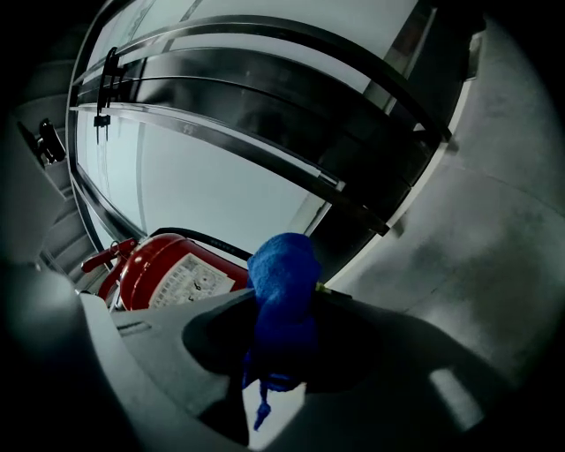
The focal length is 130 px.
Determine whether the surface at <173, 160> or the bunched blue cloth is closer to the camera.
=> The closer one is the bunched blue cloth.
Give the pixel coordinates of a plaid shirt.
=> I can't find the plaid shirt in this picture.
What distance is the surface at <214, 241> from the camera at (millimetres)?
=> Its depth is about 186 mm.
